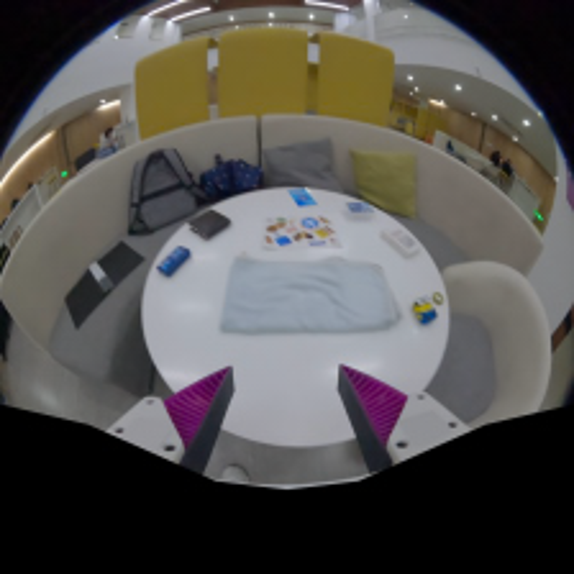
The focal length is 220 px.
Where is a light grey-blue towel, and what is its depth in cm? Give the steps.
Position in the image: (326, 295)
Endpoints: (226, 295), (390, 295)
Size in pixels = 390 - 226 = 164 px
True size: about 37.0 cm
Distance = focal length * true size / size in pixels = 220 * 37.0 / 164 = 49.6 cm
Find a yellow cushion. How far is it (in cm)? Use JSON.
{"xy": [388, 180], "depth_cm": 110.8}
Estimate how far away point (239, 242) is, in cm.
61.0
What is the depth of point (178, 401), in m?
0.101
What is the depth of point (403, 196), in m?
1.127
